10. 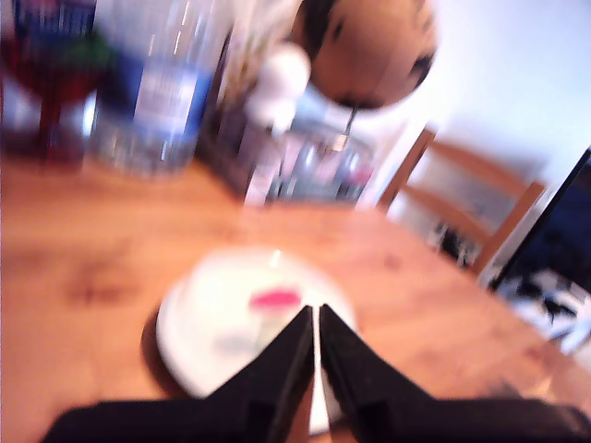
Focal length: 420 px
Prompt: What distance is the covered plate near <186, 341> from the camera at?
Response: about 36.5cm

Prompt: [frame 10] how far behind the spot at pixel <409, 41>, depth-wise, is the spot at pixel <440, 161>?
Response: about 44.8cm

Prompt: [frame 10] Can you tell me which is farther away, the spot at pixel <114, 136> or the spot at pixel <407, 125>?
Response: the spot at pixel <407, 125>

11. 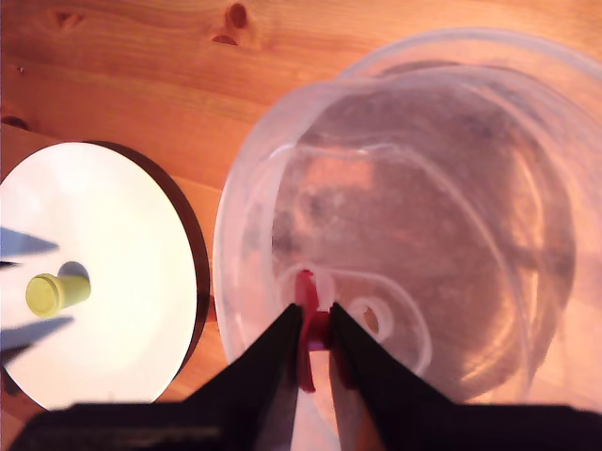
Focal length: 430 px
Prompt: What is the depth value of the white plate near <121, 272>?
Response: about 30.9cm

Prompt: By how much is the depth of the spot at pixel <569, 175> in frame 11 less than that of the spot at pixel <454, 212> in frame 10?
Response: 81.3cm

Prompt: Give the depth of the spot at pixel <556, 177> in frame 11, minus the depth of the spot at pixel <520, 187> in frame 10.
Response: -72.4cm

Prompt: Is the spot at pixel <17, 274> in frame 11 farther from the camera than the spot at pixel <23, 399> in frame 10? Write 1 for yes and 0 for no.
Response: 1

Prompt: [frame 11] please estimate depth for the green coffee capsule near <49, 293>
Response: about 28.8cm

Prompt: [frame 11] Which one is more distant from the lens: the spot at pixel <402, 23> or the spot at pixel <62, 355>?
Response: the spot at pixel <62, 355>

